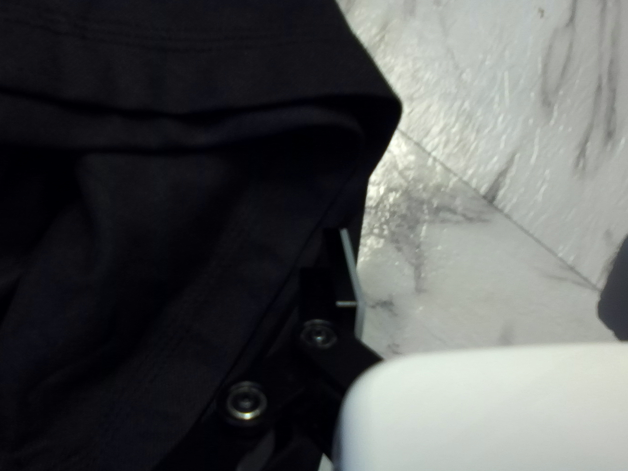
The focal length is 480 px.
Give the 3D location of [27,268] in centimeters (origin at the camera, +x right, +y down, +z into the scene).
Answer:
(-8.2, 0.9, 13.1)

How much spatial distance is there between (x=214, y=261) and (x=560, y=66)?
205mm

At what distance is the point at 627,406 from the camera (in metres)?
0.07

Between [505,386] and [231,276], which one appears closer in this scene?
[505,386]

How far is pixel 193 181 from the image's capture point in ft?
0.46

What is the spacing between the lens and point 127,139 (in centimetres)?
13.1

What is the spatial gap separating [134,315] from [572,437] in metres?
0.12

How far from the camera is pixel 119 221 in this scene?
5.09 inches

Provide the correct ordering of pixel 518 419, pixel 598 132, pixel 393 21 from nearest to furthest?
1. pixel 518 419
2. pixel 393 21
3. pixel 598 132

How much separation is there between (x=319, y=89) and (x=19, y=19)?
0.265ft

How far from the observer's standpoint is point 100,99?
0.413 ft

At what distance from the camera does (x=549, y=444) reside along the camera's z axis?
0.07 m

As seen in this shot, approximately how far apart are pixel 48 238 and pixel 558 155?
232mm

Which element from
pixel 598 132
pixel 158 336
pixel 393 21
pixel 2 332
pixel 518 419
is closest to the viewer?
pixel 518 419

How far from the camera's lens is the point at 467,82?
22.8cm

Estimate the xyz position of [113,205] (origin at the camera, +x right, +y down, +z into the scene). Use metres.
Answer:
(-0.055, -0.008, 0.129)

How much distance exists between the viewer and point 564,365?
0.08 metres

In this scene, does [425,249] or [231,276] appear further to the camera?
[425,249]

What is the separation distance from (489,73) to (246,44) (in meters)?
0.14

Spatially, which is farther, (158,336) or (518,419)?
(158,336)

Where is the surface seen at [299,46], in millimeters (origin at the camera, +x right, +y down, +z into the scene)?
(-5, -57, 146)

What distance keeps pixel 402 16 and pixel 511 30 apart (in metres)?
0.06

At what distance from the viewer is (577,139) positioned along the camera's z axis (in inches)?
10.06
